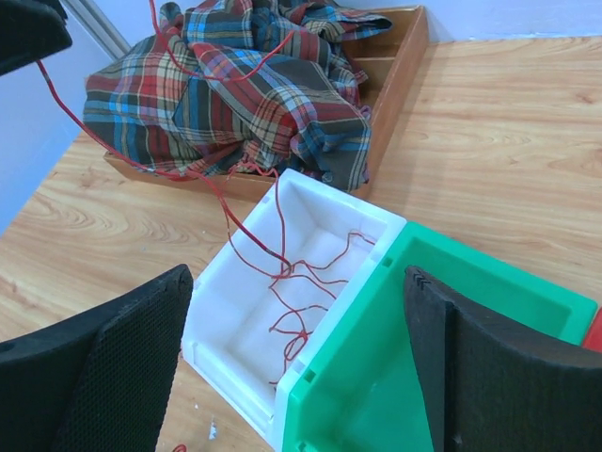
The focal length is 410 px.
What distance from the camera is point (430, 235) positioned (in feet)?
0.882

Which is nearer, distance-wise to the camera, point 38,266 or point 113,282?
point 113,282

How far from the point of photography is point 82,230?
54.6 cm

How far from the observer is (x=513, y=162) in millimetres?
362

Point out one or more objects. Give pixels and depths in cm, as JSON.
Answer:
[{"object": "white bin", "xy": [334, 201], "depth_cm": 31.8}, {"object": "green bin", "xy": [494, 283], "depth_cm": 25.1}]

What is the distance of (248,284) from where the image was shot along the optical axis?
1.184 ft

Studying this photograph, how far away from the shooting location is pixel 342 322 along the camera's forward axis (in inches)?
10.26

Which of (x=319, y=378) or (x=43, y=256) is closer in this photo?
(x=319, y=378)

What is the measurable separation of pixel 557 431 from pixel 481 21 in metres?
0.488

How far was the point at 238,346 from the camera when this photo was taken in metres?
0.368

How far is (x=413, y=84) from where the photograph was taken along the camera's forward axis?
1.505 feet

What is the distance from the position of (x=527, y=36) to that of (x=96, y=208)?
22.56 inches

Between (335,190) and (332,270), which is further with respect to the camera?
(332,270)

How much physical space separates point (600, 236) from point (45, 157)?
75.6 cm

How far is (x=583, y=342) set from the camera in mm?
208

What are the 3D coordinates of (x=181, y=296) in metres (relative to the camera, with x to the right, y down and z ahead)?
(-0.040, 0.023, 0.136)

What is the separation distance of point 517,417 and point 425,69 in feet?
1.523

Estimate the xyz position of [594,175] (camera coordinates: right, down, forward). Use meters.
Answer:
(0.247, -0.042, 0.328)
